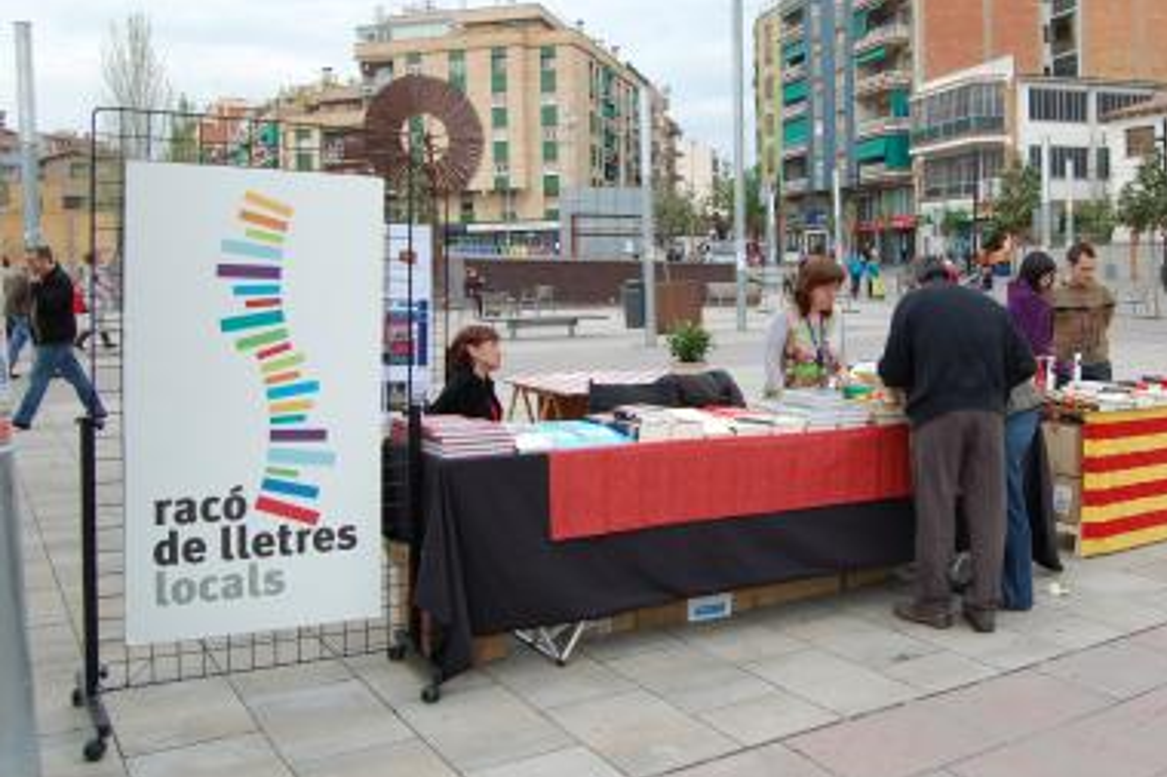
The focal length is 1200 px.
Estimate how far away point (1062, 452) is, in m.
6.709
